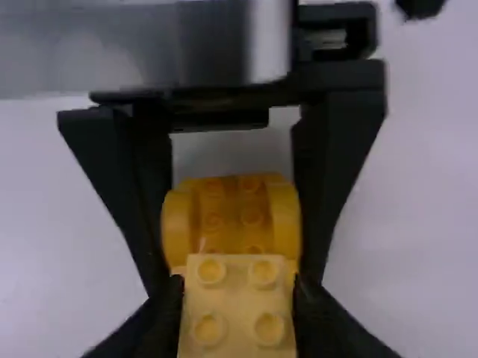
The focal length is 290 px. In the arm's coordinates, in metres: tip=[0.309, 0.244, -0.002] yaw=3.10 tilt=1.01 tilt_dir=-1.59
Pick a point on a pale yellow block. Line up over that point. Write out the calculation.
Pale yellow block: at (237, 298)
Going straight down, the gripper lands at: (242, 289)
Error right in the picture ≈ -0.001 m
Error up in the picture ≈ -0.004 m
Picture right, in the arm's axes = (cos(yaw), sin(yaw)) = (cos(3.10), sin(3.10)) = (-0.999, 0.042)
Picture up, in the arm's axes = (-sin(yaw), cos(yaw)) = (-0.042, -0.999)
Move = error right × picture right + error up × picture up = -0.001 × (-0.999, 0.042) + (-0.004) × (-0.042, -0.999) = (0.001, 0.004) m
Goal = tip + move = (0.309, 0.244) + (0.001, 0.004) = (0.310, 0.248) m
Length of the move = √(0.001² + 0.004²) = 0.004 m
Lined up already (within 0.02 m)? 0.004 < 0.02, so yes
